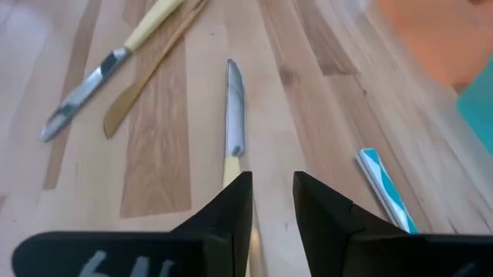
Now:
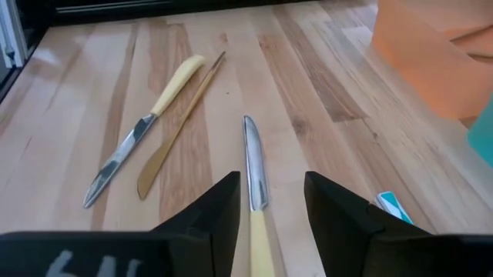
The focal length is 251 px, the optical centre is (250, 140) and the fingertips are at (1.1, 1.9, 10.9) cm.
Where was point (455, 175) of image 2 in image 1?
[439, 140]
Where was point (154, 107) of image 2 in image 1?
[128, 40]
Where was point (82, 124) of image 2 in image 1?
[42, 52]
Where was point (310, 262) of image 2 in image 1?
[283, 212]
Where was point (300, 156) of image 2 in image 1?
[285, 106]
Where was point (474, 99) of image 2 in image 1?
[471, 63]
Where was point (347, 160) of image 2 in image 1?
[332, 114]
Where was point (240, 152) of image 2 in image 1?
[220, 97]
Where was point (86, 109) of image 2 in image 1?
[48, 35]
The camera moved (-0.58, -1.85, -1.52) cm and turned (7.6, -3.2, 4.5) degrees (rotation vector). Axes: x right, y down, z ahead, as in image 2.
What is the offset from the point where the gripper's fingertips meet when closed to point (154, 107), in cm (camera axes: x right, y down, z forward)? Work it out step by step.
Match in image 1: (128, 40)
Lens distortion: small
Corrected for the turn = (128, 40) rotated by (-7.6, 3.2, -4.5) degrees = (144, 87)
Parallax in y = 87 − 107 = -20 px
Pixels from centre = 87 − 140 = -53 px
Depth = (focal length × move down − pixels from centre × move ahead) ÷ parallax = (251 × (-1.85) − (-53) × (-1.52)) ÷ (-20) = (-464.35 − 80.56) ÷ (-20) = -544.91 ÷ (-20) = 27.2 cm
Right of the camera = (x − centre x) × depth ÷ focal length = (154 − 250) × 27.2 ÷ 251 = -10.4 cm
Down from the camera = (y − centre y) × depth ÷ focal length = (107 − 140) × 27.2 ÷ 251 = -3.6 cm
From the fingertips = (right, down, depth) − fingertips = (-10.4, -3.6, 27.2) − (1.1, 1.9, 10.9) = (-11.5, -5.5, 16.3) cm
Between the fingers? no
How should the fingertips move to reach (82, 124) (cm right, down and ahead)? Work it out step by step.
Match in image 1: (42, 52)
Lens distortion: small
Corrected for the turn = (42, 52) rotated by (-7.6, 3.2, -4.5) degrees = (66, 105)
Parallax in y = 105 − 124 = -19 px
Pixels from centre = 105 − 140 = -35 px
Depth = (focal length × move down − pixels from centre × move ahead) ÷ parallax = (251 × (-1.85) − (-35) × (-1.52)) ÷ (-19) = (-464.35 − 53.2) ÷ (-19) = -517.55 ÷ (-19) = 27.2 cm
Right of the camera ≈ -18.4 cm
Down from the camera ≈ -1.7 cm
From the fingertips = (right, down, depth) − fingertips = (-18.4, -1.7, 27.2) − (1.1, 1.9, 10.9) = (-19.5, -3.6, 16.3) cm
Between the fingers? no
